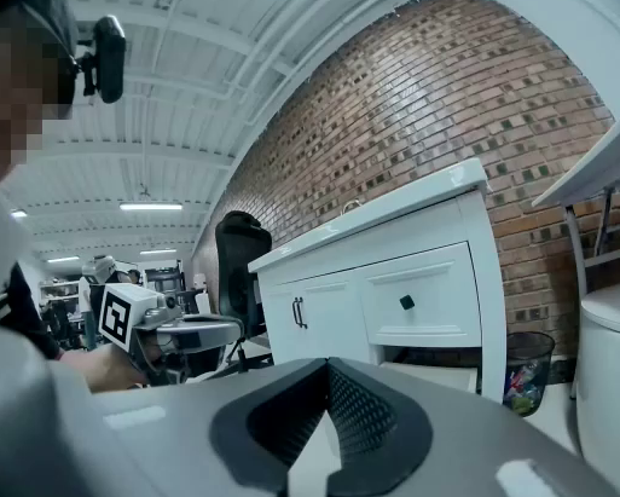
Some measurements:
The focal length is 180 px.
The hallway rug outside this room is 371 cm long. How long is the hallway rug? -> 371 cm
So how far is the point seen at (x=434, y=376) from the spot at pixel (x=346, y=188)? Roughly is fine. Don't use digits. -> One hundred five centimetres
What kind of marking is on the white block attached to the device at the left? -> It has a black and white square marker pattern, like a fiducial tag.
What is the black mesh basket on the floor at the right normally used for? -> It is normally used for holding trash.
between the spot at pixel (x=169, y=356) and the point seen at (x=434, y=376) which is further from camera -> The point seen at (x=434, y=376)
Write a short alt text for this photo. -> A wide-angle view past a gripper's dark jaws toward a white vanity cabinet against a brick wall, with a person at the left edge.
